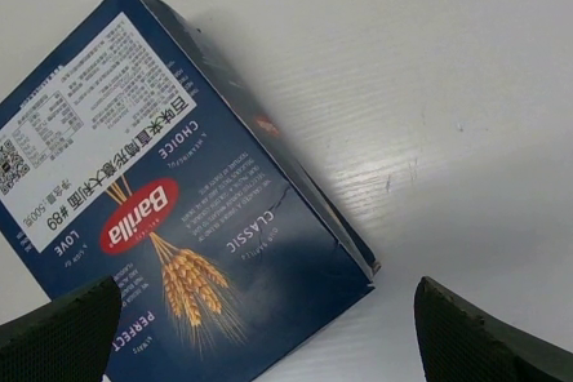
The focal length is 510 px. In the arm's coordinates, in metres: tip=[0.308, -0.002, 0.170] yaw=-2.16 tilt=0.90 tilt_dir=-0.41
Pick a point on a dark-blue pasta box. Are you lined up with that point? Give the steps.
Dark-blue pasta box: pixel (169, 236)
Going straight down, the gripper lands at: (311, 263)
Gap right in the picture ≈ -0.069 m
Gap up in the picture ≈ 0.012 m
Picture right, in the arm's axes = (cos(yaw), sin(yaw)) = (cos(-2.16), sin(-2.16)) = (-0.556, -0.831)
Picture up, in the arm's axes = (-sin(yaw), cos(yaw)) = (0.831, -0.556)
Move = gap right × picture right + gap up × picture up = -0.069 × (-0.556, -0.831) + 0.012 × (0.831, -0.556) = (0.048, 0.051) m
Goal = tip + move = (0.308, -0.002) + (0.048, 0.051) = (0.356, 0.049) m
Length of the move = √(0.048² + 0.051²) = 0.070 m
Lined up (within 0.02 m)? 0.070 ≥ 0.02, so no
